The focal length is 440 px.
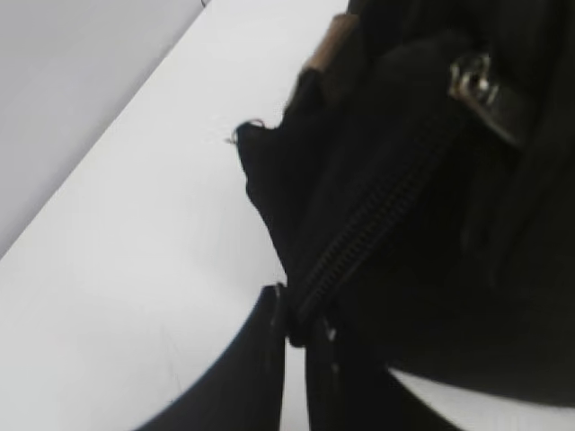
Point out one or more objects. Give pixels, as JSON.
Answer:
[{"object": "zipper", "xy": [377, 224]}]

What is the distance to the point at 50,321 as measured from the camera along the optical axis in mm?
314

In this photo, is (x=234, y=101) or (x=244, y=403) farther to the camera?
(x=234, y=101)

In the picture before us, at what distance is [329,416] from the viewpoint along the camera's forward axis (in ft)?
0.22

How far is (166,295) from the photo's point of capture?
0.29 metres

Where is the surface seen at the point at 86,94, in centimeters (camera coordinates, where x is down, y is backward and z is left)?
(-11.0, -44.9, 20.6)

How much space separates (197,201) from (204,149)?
0.05m

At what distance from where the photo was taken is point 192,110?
38.5cm

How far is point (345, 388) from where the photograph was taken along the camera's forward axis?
0.07 m

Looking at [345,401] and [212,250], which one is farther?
[212,250]

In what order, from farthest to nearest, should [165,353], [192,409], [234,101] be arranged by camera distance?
[234,101], [165,353], [192,409]

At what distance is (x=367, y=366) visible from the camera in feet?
0.26

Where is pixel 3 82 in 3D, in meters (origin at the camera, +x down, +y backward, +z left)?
(-0.105, -0.386, 0.249)

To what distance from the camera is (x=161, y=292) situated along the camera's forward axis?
29.3 centimetres

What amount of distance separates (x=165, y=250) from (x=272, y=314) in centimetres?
22.7

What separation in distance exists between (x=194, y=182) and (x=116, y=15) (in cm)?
23.6

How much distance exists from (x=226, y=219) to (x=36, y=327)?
155 mm

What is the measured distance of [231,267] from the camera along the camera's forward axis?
289 mm
